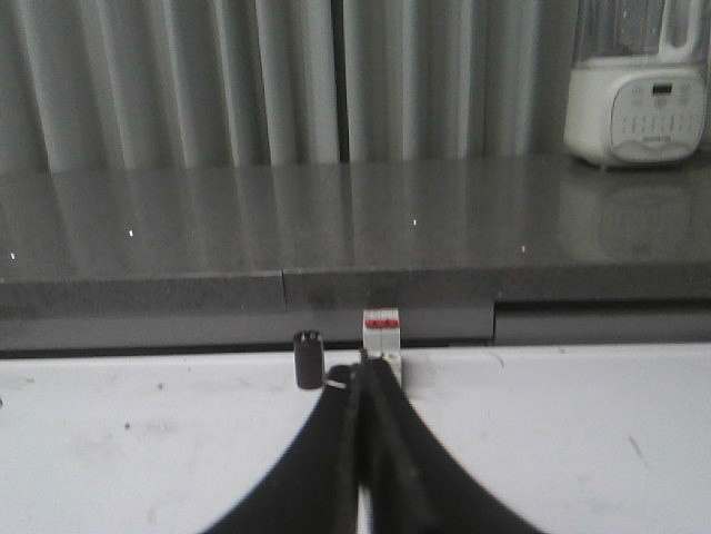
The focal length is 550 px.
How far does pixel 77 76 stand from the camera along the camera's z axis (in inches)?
47.29

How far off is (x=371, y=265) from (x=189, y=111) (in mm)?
743

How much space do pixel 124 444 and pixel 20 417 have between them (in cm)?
12.7

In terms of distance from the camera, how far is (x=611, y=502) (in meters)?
0.39

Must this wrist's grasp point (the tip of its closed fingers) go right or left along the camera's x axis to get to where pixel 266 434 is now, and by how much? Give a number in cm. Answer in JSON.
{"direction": "left", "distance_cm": 7.8}

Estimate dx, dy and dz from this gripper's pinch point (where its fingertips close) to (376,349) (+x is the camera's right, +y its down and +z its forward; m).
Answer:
(0.020, 0.059, 0.403)

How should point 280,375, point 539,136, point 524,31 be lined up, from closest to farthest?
1. point 280,375
2. point 524,31
3. point 539,136

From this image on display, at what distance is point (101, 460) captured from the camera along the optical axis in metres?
0.46

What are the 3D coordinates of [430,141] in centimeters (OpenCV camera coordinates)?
(17.1, -24.4, 118.9)

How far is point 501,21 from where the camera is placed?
1.11 m

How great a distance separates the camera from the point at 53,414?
20.74 inches

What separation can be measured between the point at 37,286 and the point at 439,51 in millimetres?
870

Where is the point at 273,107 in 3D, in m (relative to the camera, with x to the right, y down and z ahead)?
(-0.164, -0.308, 1.151)

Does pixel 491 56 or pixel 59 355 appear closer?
pixel 59 355

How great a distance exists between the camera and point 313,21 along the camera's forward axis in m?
1.09

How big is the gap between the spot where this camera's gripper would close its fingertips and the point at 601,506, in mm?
355

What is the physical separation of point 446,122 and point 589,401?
79.0 cm

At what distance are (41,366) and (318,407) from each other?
63.0 centimetres

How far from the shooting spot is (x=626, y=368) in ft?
1.81

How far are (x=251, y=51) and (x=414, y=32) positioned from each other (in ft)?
1.11

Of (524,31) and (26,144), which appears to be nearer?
(524,31)

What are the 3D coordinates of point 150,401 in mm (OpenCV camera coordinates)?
(-198, 144, 540)

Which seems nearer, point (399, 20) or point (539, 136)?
point (399, 20)

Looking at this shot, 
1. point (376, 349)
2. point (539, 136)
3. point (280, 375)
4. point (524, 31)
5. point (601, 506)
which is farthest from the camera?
point (539, 136)

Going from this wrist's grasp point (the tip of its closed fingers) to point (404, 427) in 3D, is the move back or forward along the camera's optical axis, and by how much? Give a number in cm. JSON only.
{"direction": "back", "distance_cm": 3.2}

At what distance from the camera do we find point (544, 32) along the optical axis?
1.10 m

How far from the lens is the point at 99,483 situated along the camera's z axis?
43.5cm
